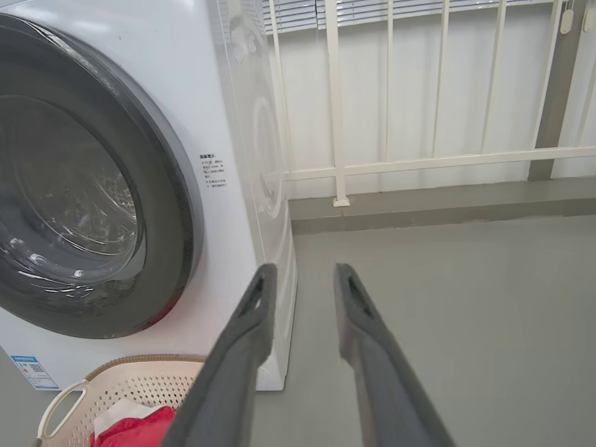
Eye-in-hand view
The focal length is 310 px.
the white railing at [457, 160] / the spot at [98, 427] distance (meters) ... 1.45
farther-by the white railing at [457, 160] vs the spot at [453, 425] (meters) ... 0.80
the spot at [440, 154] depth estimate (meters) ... 1.38
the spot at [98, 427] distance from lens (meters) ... 0.51
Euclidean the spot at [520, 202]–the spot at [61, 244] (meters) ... 1.46
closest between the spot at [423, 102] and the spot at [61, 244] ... spot at [61, 244]
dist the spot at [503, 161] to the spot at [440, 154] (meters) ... 0.25
